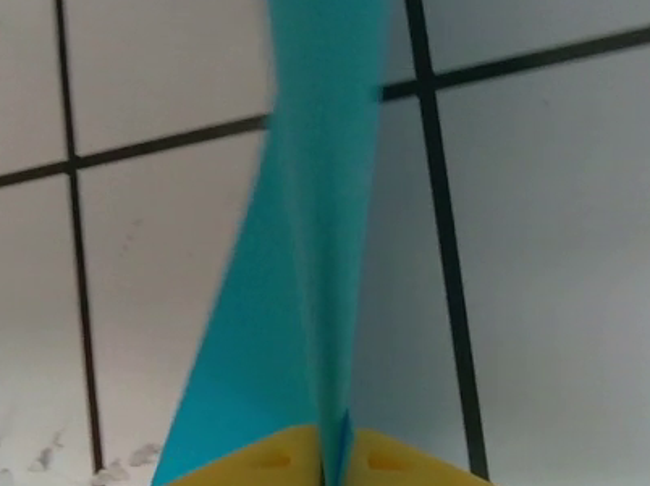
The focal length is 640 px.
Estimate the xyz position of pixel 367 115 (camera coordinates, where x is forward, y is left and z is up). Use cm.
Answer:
(14.5, -1.0, 2.9)

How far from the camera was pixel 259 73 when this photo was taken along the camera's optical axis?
0.511ft

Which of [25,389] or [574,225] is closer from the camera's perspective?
[574,225]

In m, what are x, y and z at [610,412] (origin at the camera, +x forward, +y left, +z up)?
(0.126, -0.056, -0.033)

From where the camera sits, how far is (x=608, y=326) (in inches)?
4.99

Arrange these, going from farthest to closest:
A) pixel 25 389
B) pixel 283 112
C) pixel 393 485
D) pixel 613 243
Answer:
pixel 25 389
pixel 283 112
pixel 613 243
pixel 393 485

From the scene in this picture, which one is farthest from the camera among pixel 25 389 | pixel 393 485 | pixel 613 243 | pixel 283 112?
pixel 25 389

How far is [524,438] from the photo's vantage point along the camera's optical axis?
0.433ft

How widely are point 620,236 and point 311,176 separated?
2.60 inches

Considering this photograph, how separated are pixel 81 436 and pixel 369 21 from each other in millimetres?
131

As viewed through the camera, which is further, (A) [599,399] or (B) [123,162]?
(B) [123,162]

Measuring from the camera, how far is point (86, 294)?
17.3 cm

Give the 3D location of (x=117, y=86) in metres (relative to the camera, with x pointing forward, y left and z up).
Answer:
(0.171, 0.056, 0.042)

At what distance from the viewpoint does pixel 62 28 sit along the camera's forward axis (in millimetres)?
178

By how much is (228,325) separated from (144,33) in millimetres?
81

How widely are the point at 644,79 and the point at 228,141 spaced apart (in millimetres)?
93

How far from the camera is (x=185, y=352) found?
0.16 m

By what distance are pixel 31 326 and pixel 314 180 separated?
9.5 centimetres

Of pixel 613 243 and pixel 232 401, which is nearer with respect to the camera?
pixel 613 243

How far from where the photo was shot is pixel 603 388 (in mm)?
127

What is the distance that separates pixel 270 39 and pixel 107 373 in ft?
0.32

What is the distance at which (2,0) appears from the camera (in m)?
0.19

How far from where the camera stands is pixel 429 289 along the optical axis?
0.14 meters
